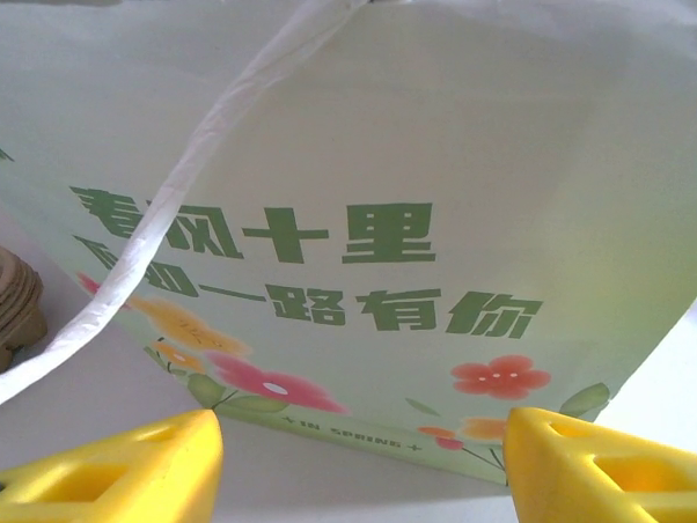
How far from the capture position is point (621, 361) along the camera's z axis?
0.378 ft

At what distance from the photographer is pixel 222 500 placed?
0.266 metres

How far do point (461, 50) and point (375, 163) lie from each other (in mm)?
24

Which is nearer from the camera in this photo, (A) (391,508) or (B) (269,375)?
(B) (269,375)

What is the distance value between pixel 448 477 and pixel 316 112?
244 millimetres

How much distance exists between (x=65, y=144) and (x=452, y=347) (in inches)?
4.15

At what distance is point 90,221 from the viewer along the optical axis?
123 millimetres

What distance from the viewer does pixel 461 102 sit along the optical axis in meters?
0.066

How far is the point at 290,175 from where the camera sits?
84mm

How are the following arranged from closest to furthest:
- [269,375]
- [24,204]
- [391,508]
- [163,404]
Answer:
1. [24,204]
2. [269,375]
3. [391,508]
4. [163,404]

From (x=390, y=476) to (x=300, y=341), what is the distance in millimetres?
157

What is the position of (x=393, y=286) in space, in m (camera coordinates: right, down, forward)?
(0.010, 0.006, 0.107)

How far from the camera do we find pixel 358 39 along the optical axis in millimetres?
61

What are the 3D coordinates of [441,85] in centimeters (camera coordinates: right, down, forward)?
(1.3, -2.5, 6.4)

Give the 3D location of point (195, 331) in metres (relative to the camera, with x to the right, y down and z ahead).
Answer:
(-0.056, 0.025, 0.166)

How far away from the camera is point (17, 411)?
32.1 cm

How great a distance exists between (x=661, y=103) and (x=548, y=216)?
2.5cm

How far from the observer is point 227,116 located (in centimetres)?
7.3

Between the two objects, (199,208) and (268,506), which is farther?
(268,506)

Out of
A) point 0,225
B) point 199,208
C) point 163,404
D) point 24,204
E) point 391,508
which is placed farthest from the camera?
point 0,225

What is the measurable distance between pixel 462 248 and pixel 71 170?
3.53 inches

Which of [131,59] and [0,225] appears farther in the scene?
[0,225]

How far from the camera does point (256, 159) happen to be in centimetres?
8.2
